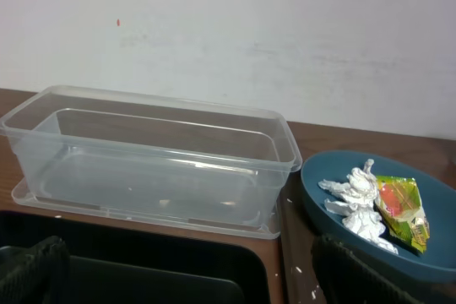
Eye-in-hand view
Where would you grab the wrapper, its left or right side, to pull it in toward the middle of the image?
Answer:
Left
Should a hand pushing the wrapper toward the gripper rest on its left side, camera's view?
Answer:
No
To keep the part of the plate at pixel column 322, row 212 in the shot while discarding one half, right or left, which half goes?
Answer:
Left
